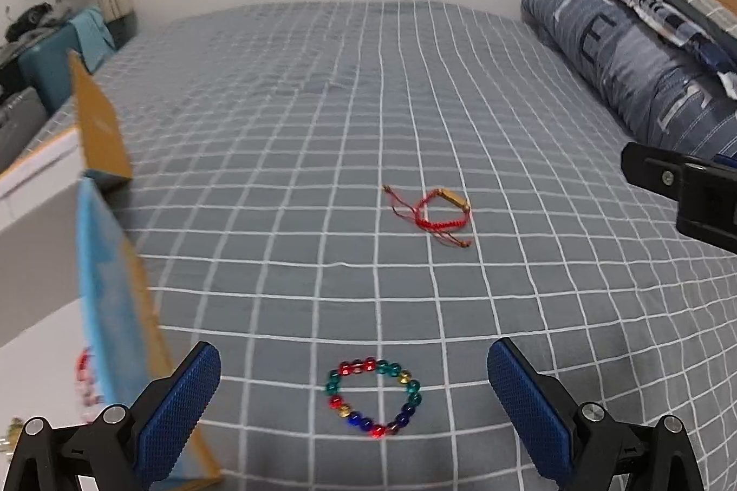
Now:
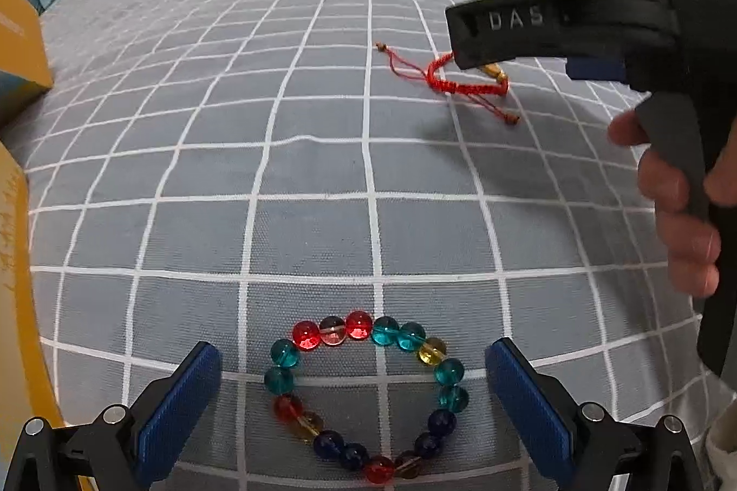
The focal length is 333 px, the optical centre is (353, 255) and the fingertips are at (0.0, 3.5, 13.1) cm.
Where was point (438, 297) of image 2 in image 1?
[410, 352]
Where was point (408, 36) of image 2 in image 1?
[407, 173]
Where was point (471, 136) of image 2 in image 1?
[437, 258]
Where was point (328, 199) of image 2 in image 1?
[355, 301]
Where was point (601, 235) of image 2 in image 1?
[514, 314]
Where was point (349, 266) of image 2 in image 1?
[365, 335]
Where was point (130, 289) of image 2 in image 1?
[248, 344]
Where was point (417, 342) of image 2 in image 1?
[397, 371]
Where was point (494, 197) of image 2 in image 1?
[444, 298]
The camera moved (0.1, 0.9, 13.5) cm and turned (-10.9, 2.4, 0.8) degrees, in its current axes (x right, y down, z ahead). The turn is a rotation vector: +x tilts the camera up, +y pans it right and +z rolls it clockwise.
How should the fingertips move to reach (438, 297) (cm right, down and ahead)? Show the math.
Match in image 1: (410, 352)
Lens distortion: small
Without the rotation = (410, 352) rotated by (10.9, -2.4, -0.8) degrees = (395, 285)
Shift in x = 395 − 438 = -43 px
Pixels from centre = 395 − 353 = 42 px
Depth = (focal length × move right − pixels from centre × move ahead) ÷ shift = (333 × 0.1 − 42 × 13.5) ÷ (-43) = (33.3 − 567) ÷ (-43) = -533.7 ÷ (-43) = 12.4 cm
Right of the camera = (x − centre x) × depth ÷ focal length = (438 − 353) × 12.4 ÷ 333 = 3.2 cm
Down from the camera = (y − centre y) × depth ÷ focal length = (297 − 255) × 12.4 ÷ 333 = 1.6 cm
Offset = (right, down, depth) − fingertips = (3.2, 1.6, 12.4) − (0.0, 3.5, 13.1) = (3.2, -1.9, -0.7) cm
Between the fingers? no
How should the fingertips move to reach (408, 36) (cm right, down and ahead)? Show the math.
Match in image 1: (407, 173)
Lens distortion: too large to triangulate
Estimated depth ≈ 22.7 cm
Right of the camera ≈ 4.5 cm
Down from the camera ≈ -17.8 cm
Offset = (right, down, depth) − fingertips = (4.5, -17.8, 22.7) − (0.0, 3.5, 13.1) = (4.5, -21.3, 9.6) cm
Between the fingers? no
